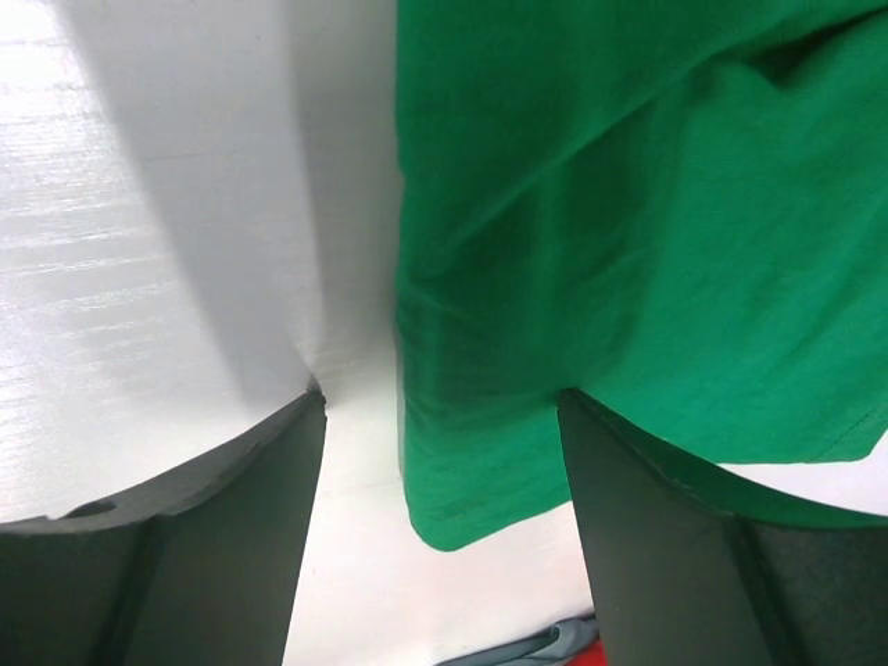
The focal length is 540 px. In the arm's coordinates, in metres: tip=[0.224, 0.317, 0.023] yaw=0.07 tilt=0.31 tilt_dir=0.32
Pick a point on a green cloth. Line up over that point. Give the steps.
Green cloth: at (645, 215)
Going straight down, the gripper lands at: (440, 404)
Gap right in the image ~ 0.039 m
Gap up in the image ~ 0.060 m
Image right, in the arm's axes = (cos(yaw), sin(yaw)) = (cos(0.07), sin(0.07)) = (0.998, 0.070)
Image up, in the arm's axes = (-sin(yaw), cos(yaw)) = (-0.070, 0.998)
Move = gap right * image right + gap up * image up = 0.039 * (0.998, 0.070) + 0.060 * (-0.070, 0.998) = (0.035, 0.063) m
Goal = tip + move = (0.224, 0.317) + (0.035, 0.063) = (0.259, 0.380) m
Length of the move = sqrt(0.035**2 + 0.063**2) = 0.072 m
Lined up before the move (within 0.02 m)? 0.072 >= 0.02, so no
